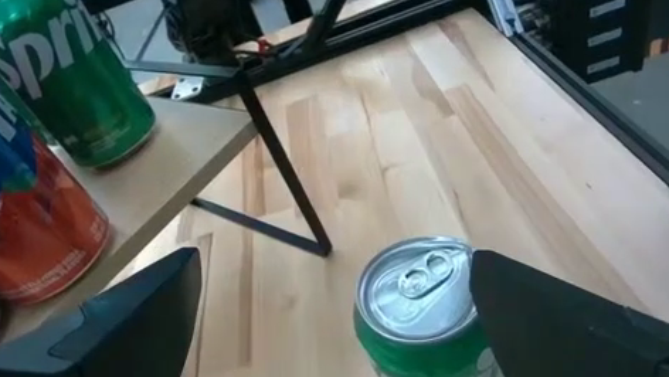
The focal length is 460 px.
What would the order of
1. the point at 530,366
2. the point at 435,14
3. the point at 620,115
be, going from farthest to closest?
the point at 435,14
the point at 620,115
the point at 530,366

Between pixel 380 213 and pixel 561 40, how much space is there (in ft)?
1.45

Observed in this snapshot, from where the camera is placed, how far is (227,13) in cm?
61.0

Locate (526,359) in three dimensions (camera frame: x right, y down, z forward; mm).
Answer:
(35, 32, 88)

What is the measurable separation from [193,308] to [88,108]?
223 mm

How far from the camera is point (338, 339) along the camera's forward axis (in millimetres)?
322

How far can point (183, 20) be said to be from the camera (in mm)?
577

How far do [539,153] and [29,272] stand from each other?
375 millimetres

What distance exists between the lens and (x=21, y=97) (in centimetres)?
25.7

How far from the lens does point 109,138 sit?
0.28 meters

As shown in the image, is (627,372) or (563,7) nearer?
(627,372)

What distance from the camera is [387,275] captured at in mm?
184

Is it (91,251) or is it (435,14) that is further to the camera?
(435,14)

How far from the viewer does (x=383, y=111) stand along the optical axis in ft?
1.68

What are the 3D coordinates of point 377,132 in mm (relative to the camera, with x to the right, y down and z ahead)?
(44, -58, 487)

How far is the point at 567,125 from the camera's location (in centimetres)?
41.2

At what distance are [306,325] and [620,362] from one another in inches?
11.31
